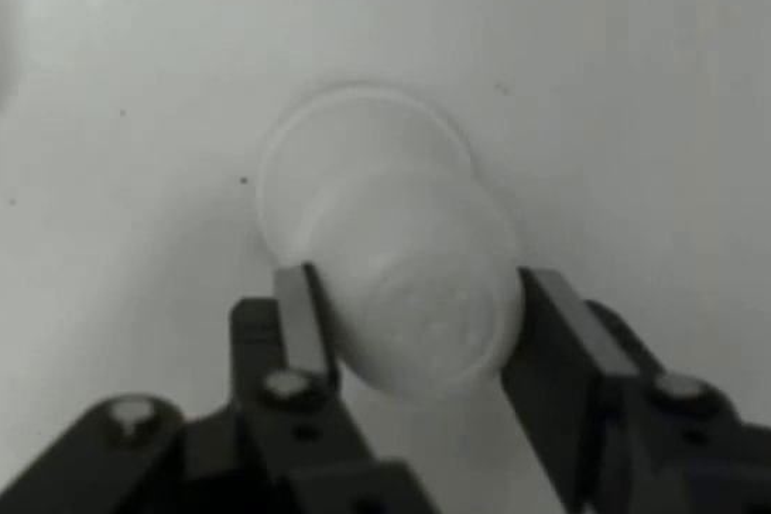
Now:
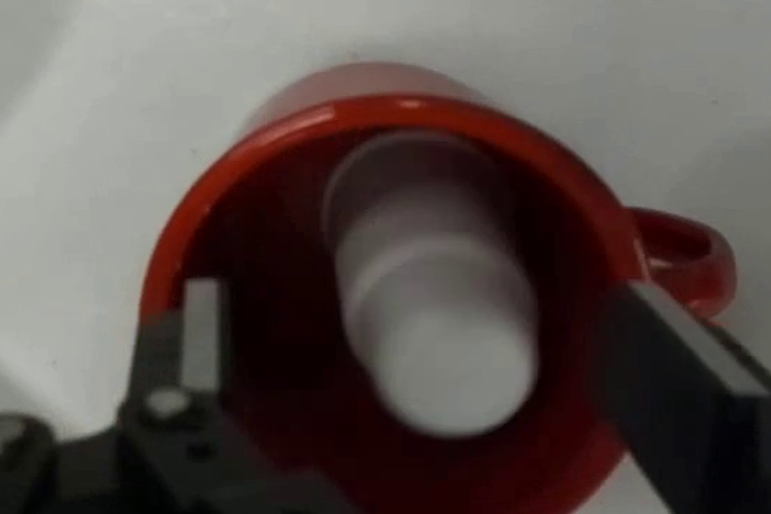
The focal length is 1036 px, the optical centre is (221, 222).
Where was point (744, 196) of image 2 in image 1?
out of view
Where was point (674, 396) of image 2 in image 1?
on the gripper
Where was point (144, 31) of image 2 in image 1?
out of view
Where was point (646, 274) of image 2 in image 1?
moved
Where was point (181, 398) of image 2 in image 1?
on the gripper
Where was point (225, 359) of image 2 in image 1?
on the gripper
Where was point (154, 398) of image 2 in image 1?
on the gripper
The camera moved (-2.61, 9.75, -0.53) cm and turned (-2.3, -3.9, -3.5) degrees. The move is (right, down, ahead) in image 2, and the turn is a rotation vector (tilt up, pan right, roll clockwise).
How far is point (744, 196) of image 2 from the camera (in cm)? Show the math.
Same point in image 1: out of view, so can't triangulate
Depth by eye ~ 24.6 cm
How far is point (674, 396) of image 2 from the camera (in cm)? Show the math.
Same point in image 1: it moves with the camera, so can't triangulate
Depth by eye ~ 14.3 cm
